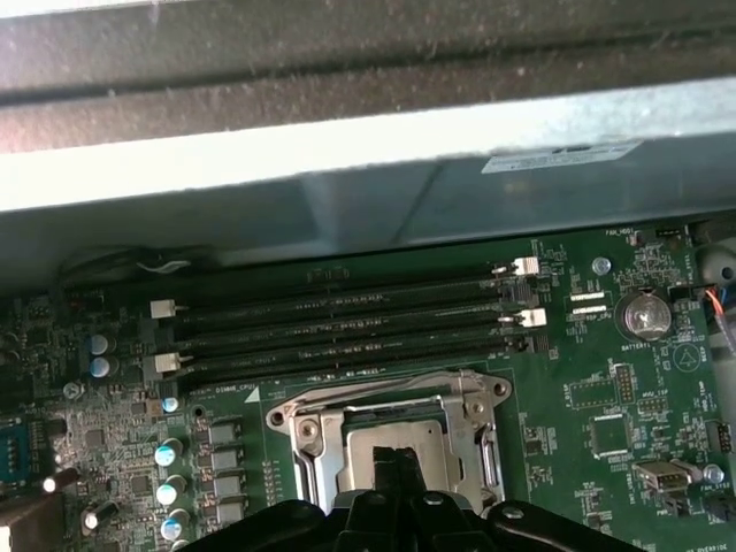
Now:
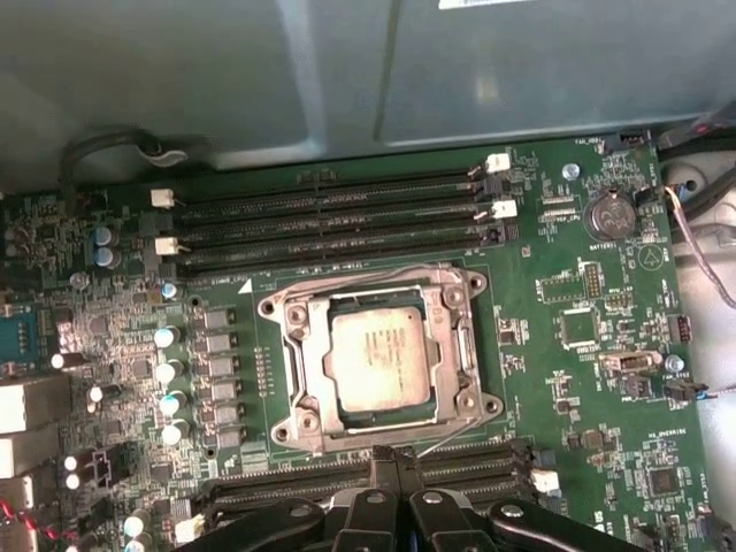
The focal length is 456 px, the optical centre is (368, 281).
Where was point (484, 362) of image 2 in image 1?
[509, 475]
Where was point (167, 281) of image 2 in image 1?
[168, 395]
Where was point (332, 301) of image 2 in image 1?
[347, 414]
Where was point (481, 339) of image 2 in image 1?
[505, 450]
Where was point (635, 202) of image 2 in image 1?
[670, 298]
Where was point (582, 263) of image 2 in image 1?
[613, 365]
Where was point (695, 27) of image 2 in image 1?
out of view
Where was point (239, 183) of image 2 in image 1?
[245, 282]
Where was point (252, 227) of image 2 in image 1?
[259, 330]
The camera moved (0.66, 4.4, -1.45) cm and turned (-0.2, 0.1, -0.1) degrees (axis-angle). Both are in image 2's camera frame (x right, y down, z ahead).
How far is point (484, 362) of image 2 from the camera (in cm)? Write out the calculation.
Match in image 1: (509, 475)
Lens distortion: small
With the camera's turn undone = (509, 475) rotated by (0.2, -0.1, 0.1) degrees = (508, 473)
Disparity in y = 473 - 362 = 111 px
Pixels from centre = 473 - 281 = 192 px
Depth = (focal length · move down - pixels from centre · move ahead) / disparity = (456 · 4.4 - 192 · (-1.45)) / 111 = (2006.4 - (-278.4)) / 111 = 2284.8 / 111 = 20.6 cm
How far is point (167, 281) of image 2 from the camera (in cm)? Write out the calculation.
Match in image 1: (168, 395)
Lens distortion: small
With the camera's turn undone = (168, 395) rotated by (0.2, -0.1, 0.1) degrees = (167, 393)
Disparity in y = 393 - 281 = 112 px
Pixels from centre = 393 - 281 = 112 px
Depth = (focal length · move down - pixels from centre · move ahead) / disparity = (456 · 4.4 - 112 · (-1.45)) / 112 = (2006.4 - (-162.4)) / 112 = 2168.8 / 112 = 19.4 cm
